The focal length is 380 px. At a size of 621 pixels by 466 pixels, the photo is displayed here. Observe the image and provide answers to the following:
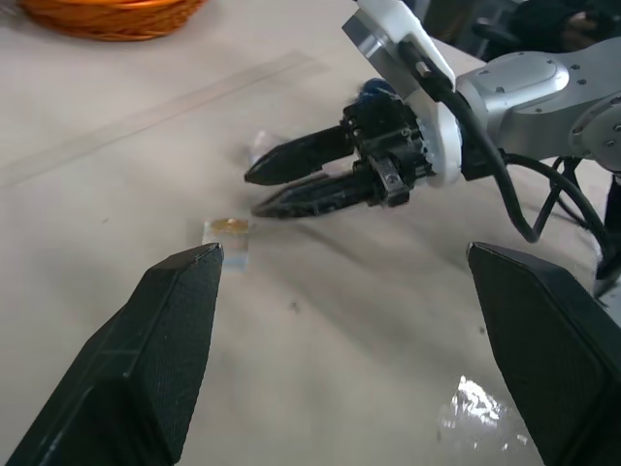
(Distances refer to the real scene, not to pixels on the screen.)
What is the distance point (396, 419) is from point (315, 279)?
0.10 m

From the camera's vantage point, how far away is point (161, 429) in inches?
2.51

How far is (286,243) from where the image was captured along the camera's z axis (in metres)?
0.27

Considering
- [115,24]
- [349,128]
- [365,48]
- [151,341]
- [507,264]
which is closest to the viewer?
[151,341]

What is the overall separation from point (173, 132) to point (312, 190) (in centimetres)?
15.9

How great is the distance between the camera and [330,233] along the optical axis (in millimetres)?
285

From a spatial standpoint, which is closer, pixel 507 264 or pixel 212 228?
pixel 507 264

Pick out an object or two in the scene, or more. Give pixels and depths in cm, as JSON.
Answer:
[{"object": "coin", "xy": [229, 225], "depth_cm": 25.5}]

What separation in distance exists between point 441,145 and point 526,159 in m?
0.08

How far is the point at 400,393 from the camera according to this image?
21.5 centimetres

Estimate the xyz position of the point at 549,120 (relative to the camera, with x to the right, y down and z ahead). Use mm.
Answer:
(139, -67, 222)

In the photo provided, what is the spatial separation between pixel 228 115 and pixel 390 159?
0.20 m

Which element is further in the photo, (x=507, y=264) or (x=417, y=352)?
(x=417, y=352)

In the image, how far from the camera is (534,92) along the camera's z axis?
0.728 feet

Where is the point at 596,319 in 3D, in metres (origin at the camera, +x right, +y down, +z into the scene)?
(0.047, 0.014, 0.062)

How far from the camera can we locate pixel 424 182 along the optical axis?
0.23 meters

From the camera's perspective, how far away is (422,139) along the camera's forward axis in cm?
21.4

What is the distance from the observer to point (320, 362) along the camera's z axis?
0.717 ft
